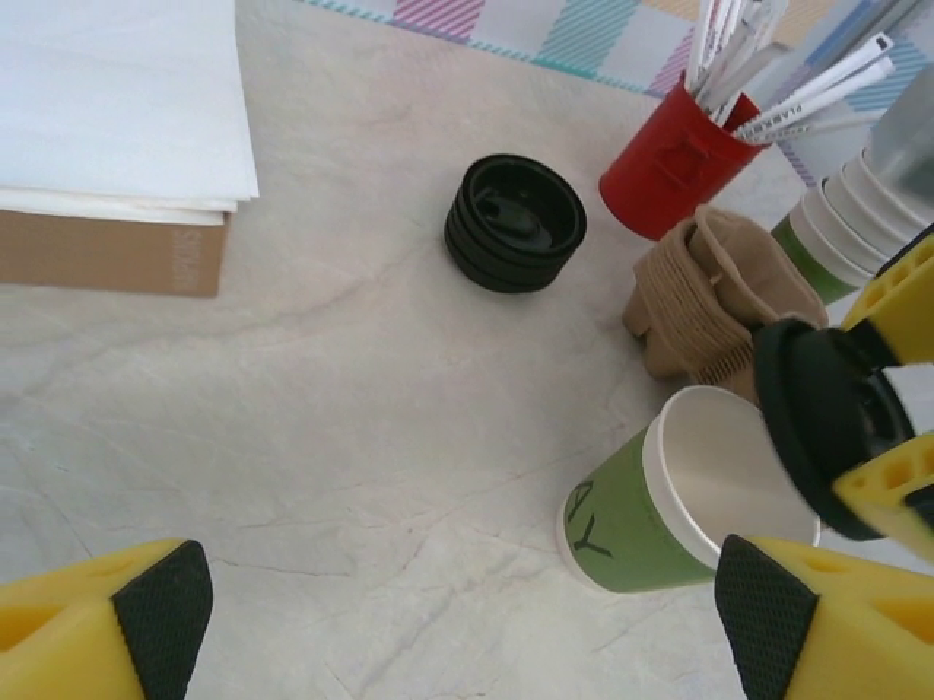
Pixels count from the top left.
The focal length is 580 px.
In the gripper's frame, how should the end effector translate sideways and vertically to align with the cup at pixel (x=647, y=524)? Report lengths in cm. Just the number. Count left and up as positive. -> -8.2, -10.5
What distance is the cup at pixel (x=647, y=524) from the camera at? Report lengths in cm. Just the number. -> 24.9
